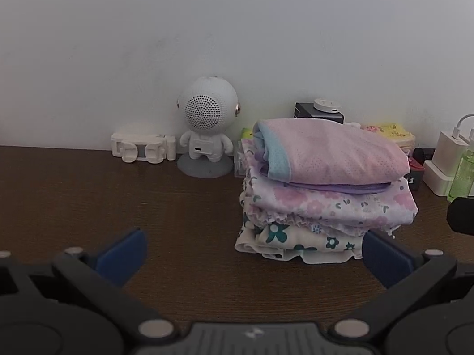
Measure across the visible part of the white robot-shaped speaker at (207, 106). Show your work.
Actual span ~ 12.0 cm
Endpoints: (206, 76), (211, 162)
Span in the image = sqrt((211 - 206)**2 + (162 - 76)**2) = 86 px
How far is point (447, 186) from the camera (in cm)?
44.9
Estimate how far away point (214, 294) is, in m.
0.28
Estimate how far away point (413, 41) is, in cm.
46.9
